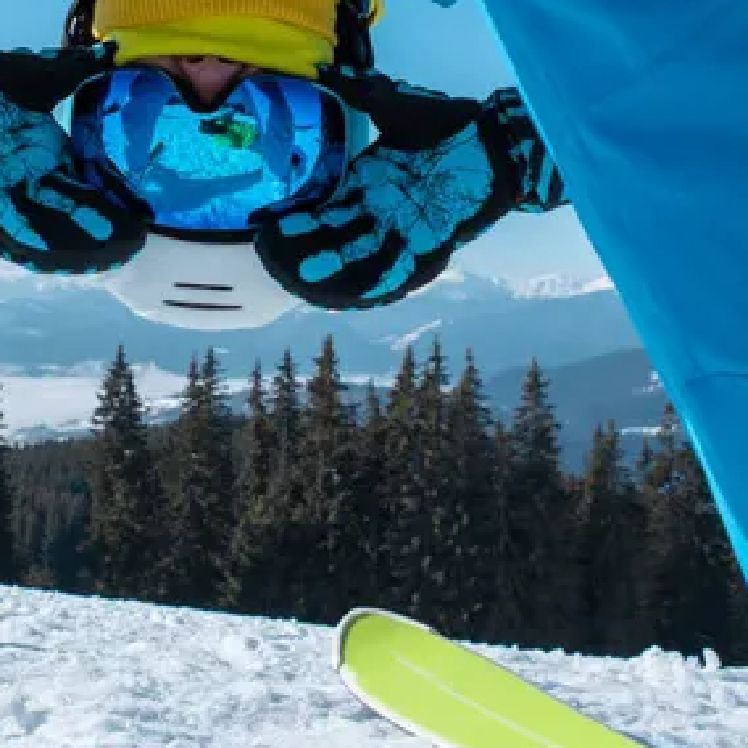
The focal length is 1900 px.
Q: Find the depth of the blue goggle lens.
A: 115.3 cm
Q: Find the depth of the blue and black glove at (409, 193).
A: 116.5 cm
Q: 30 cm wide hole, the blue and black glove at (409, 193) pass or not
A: Yep
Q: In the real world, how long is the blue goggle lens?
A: 16.7 cm
